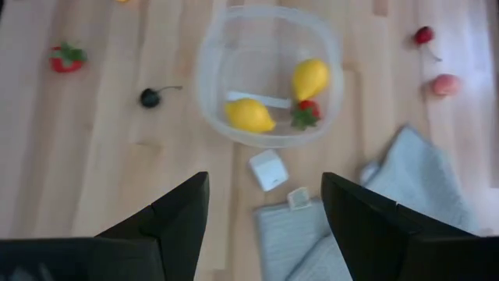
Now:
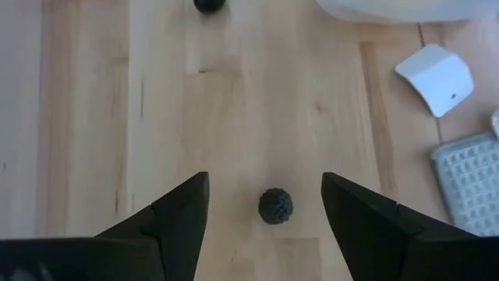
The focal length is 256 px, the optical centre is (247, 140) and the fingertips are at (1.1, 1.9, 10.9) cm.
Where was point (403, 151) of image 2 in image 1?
[244, 208]
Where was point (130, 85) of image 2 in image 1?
[92, 144]
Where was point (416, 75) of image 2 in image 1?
[258, 166]
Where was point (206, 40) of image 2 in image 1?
[144, 124]
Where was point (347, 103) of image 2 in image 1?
[219, 177]
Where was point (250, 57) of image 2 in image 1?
[169, 140]
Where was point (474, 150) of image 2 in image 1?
[280, 211]
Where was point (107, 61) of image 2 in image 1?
[79, 125]
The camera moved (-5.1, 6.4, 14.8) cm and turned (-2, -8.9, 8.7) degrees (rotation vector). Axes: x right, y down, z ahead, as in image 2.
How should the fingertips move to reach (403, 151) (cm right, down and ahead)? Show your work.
Match in image 1: (244, 208)
Lens distortion: small
With the camera's turn undone = (244, 208) rotated by (2, 8.9, -8.7) degrees = (293, 196)
Parallax in x = 293 − 403 = -110 px
Pixels from centre = 293 − 247 = 46 px
Depth = (focal length × move right − pixels from centre × move ahead) ÷ parallax = (256 × (-5.1) − 46 × 14.8) ÷ (-110) = (-1305.6 − 680.8) ÷ (-110) = -1986.4 ÷ (-110) = 18.1 cm
Right of the camera ≈ 11.2 cm
Down from the camera ≈ 0.8 cm
Offset = (right, down, depth) − fingertips = (11.2, 0.8, 18.1) − (1.1, 1.9, 10.9) = (10.1, -1.1, 7.2) cm
Between the fingers? no
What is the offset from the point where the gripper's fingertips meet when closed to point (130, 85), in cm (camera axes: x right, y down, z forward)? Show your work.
Match in image 1: (92, 144)
Lens distortion: small
With the camera's turn undone = (92, 144) rotated by (2, 8.9, -8.7) degrees = (144, 154)
Parallax in y = 154 − 85 = 69 px
Pixels from centre = 154 − 140 = 14 px
Depth = (focal length × move down − pixels from centre × move ahead) ÷ parallax = (256 × 6.4 − 14 × 14.8) ÷ 69 = (1638.4 − 207.2) ÷ 69 = 1431.2 ÷ 69 = 20.7 cm
Right of the camera = (x − centre x) × depth ÷ focal length = (130 − 247) × 20.7 ÷ 256 = -9.5 cm
Down from the camera = (y − centre y) × depth ÷ focal length = (85 − 140) × 20.7 ÷ 256 = -4.4 cm
Offset = (right, down, depth) − fingertips = (-9.5, -4.4, 20.7) − (1.1, 1.9, 10.9) = (-10.6, -6.3, 9.8) cm
Between the fingers? no
